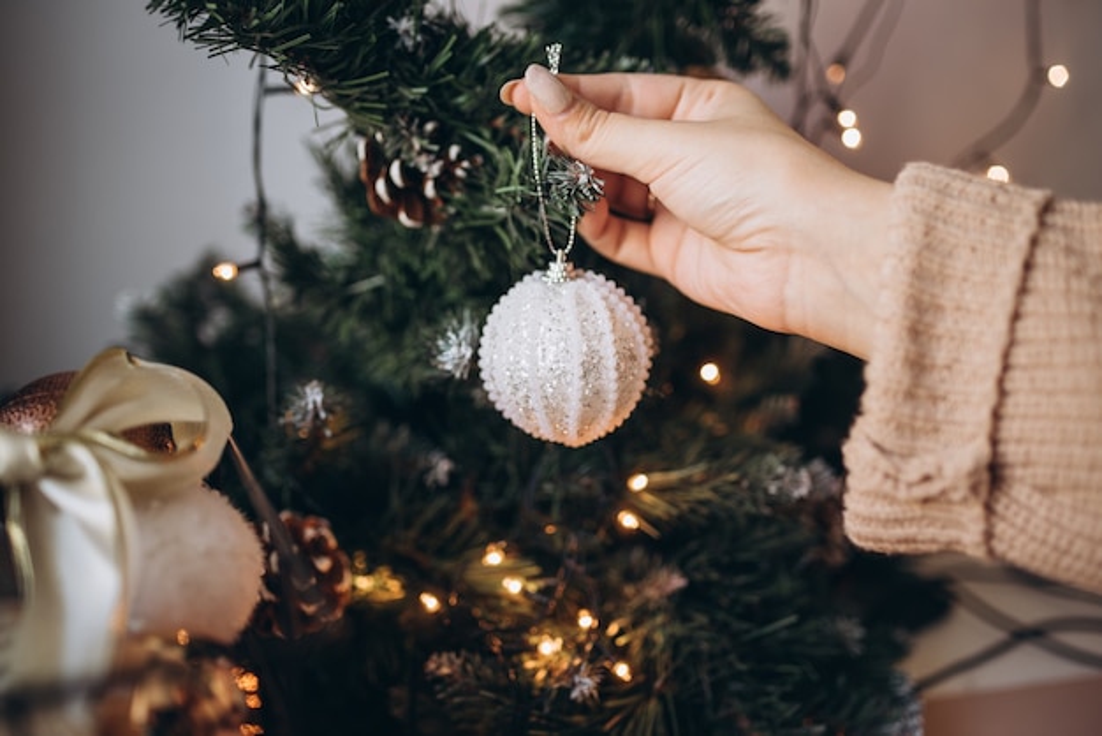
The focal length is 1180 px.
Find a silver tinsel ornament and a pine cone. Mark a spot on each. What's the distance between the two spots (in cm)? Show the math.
Silver tinsel ornament: pixel (565, 354), depth: about 39.1 cm
Pine cone: pixel (326, 580), depth: about 43.4 cm
Difference across the image: about 12.1 cm
Depth difference = 43.4 - 39.1 = 4.3 cm
Straight-line distance = sqrt(difference across the image^2 + depth difference^2) = sqrt(12.1^2 + 4.3^2) = 12.8 cm
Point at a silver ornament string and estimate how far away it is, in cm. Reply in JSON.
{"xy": [560, 254], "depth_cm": 41.7}
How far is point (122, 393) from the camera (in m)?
0.35
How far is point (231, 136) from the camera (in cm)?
63.3
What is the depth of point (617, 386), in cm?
40.0
